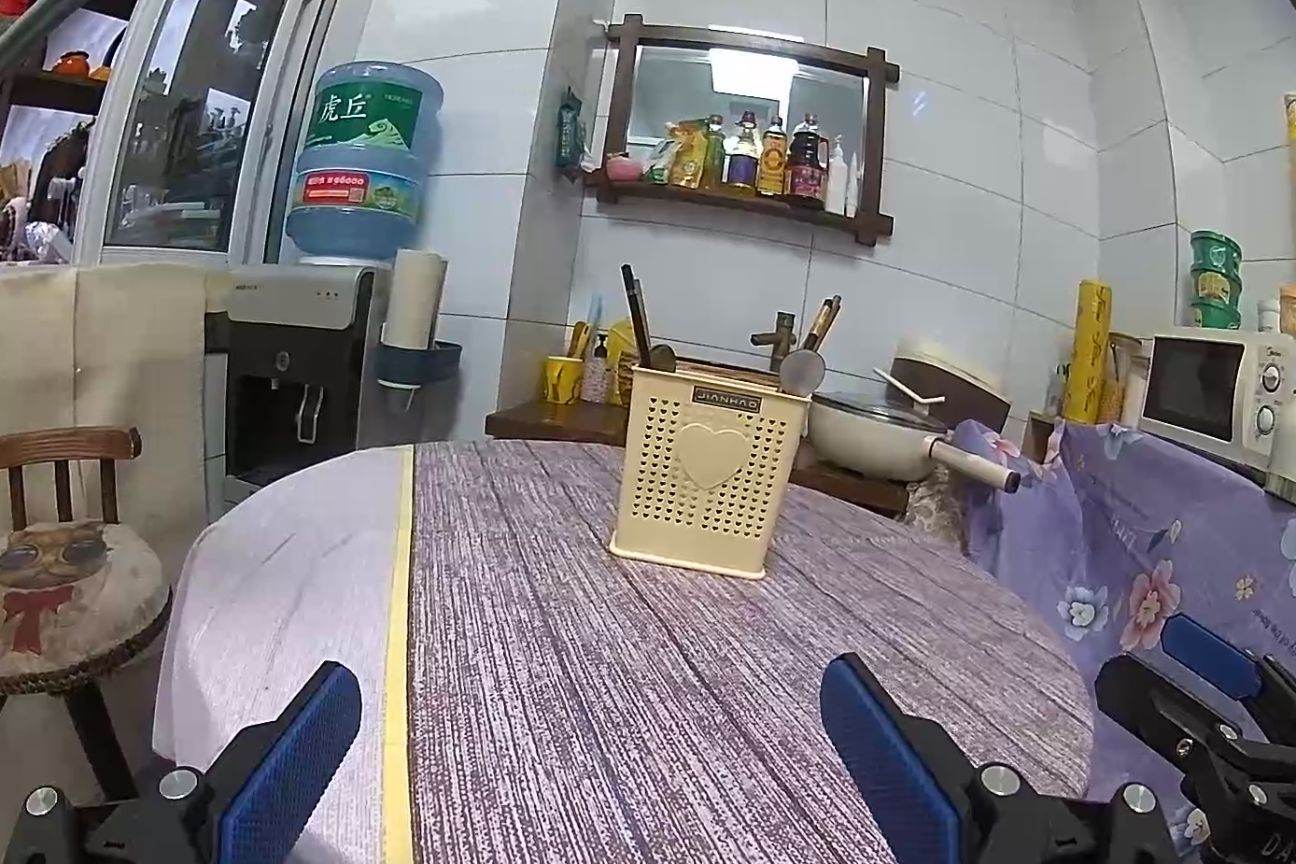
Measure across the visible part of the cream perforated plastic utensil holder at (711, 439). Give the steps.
True size ≈ 13.0 cm
Opposite edges: (626, 454), (787, 482)
Size in pixels = √((787 - 626)² + (482 - 454)²) = 163 px
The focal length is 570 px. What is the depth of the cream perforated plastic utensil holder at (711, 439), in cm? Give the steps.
Depth = focal length × true size / size in pixels = 570 × 13.0 / 163 = 45.5 cm
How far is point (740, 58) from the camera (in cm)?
114.3
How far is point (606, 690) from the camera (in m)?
0.290
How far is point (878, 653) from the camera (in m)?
0.356
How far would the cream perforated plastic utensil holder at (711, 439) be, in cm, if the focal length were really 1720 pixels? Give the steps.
Depth = focal length × true size / size in pixels = 1720 × 13.0 / 163 = 137.2 cm
